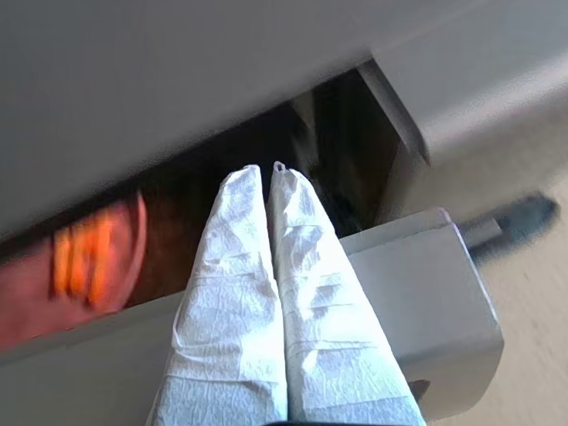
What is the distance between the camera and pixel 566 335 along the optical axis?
0.36 m

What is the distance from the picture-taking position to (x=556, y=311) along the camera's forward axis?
0.37 meters

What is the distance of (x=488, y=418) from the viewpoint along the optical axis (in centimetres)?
35.5

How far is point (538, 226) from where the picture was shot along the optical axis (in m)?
0.37

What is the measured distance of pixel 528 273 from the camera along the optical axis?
37.5cm

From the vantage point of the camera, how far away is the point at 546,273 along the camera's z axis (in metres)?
0.37

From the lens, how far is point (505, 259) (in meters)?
0.38
